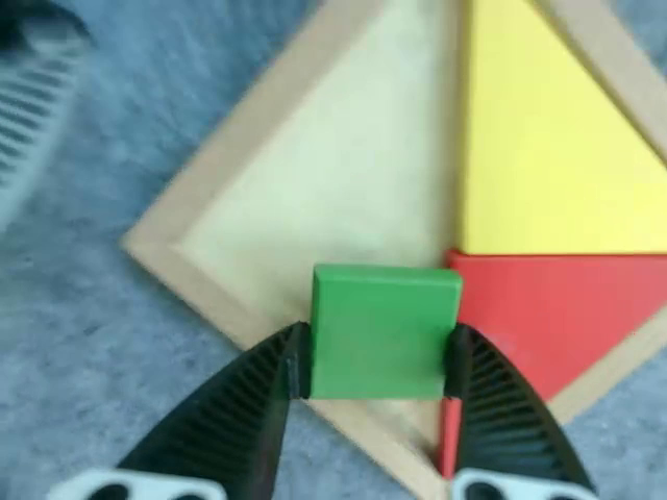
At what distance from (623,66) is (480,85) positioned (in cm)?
3.3

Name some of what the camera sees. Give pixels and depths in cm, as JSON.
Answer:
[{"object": "red triangle", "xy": [559, 311], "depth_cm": 12.1}, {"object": "green square", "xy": [386, 327], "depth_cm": 11.1}, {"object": "yellow triangle", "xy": [552, 145], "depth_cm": 11.1}]

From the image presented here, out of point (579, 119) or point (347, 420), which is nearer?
point (579, 119)

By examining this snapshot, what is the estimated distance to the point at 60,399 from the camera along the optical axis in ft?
0.46

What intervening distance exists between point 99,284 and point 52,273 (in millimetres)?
13

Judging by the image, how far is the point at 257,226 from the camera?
0.407 ft

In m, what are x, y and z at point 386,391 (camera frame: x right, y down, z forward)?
(0.010, 0.035, 0.118)

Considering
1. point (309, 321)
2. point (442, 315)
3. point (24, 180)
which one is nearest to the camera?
point (24, 180)

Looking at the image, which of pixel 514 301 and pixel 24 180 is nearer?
pixel 24 180

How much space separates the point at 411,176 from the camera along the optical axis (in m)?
0.12

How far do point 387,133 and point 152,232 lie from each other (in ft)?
0.21

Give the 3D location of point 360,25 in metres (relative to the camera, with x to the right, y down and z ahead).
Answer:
(0.003, -0.051, 0.106)

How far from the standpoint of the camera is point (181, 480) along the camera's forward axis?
73mm

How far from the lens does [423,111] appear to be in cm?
11.7

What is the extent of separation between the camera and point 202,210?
0.383 feet

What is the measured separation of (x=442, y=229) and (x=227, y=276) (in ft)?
0.19

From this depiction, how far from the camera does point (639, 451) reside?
0.470 feet

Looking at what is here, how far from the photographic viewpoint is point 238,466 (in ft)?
0.26
